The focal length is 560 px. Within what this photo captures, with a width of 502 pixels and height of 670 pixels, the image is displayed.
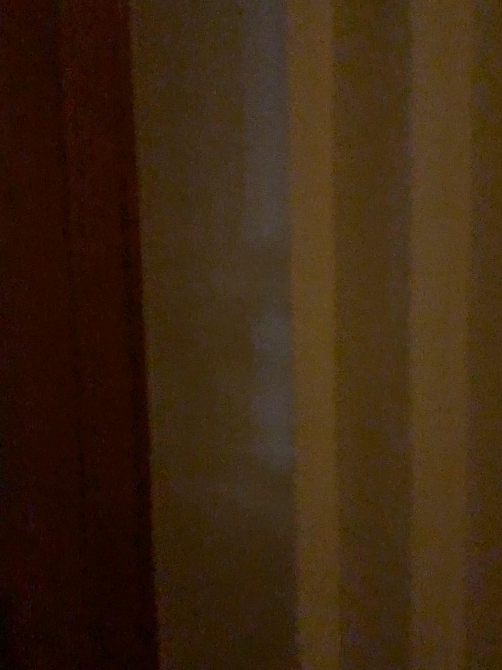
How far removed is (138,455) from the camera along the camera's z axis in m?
1.13

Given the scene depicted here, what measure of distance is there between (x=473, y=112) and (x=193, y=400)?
82cm

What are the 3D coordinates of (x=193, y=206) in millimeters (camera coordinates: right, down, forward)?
(-104, -222, 1021)

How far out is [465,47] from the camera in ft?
3.81

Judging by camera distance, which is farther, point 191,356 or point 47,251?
point 191,356

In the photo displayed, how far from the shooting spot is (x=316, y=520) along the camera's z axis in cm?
106

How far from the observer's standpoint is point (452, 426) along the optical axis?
1.17 m

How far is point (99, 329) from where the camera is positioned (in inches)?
41.6

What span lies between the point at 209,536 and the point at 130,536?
18 centimetres

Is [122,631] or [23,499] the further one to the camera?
[122,631]

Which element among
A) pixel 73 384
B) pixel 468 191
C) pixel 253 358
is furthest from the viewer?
pixel 468 191

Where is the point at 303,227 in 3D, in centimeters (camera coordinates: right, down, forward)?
(9, -17, 97)

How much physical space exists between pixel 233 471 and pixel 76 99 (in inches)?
28.6

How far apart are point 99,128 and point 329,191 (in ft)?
1.45

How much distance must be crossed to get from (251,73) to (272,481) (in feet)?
2.25

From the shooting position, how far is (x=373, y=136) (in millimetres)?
960

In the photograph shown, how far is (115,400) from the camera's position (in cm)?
109

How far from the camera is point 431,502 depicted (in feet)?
3.80

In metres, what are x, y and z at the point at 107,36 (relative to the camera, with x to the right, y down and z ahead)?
(-0.26, -0.54, 1.03)

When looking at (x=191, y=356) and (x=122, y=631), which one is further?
(x=122, y=631)

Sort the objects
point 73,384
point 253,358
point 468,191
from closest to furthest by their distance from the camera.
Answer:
point 253,358, point 73,384, point 468,191

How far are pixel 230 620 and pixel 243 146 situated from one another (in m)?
0.86

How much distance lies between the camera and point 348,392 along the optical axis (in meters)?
1.02
